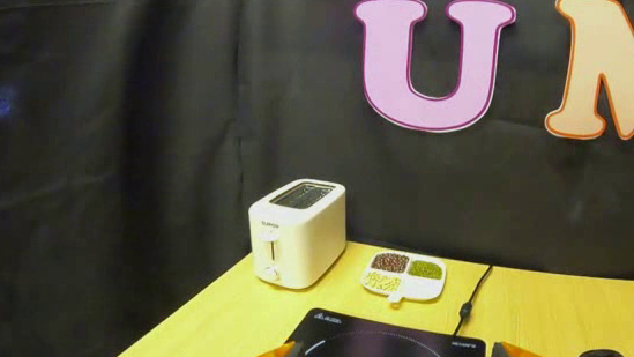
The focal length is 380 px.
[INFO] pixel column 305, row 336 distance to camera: 44.8cm
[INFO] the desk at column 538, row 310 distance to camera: 51.3cm
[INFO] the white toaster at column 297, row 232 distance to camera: 58.4cm
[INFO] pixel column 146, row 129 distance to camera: 68.1cm
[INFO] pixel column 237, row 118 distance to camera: 82.7cm
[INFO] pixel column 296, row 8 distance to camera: 71.2cm
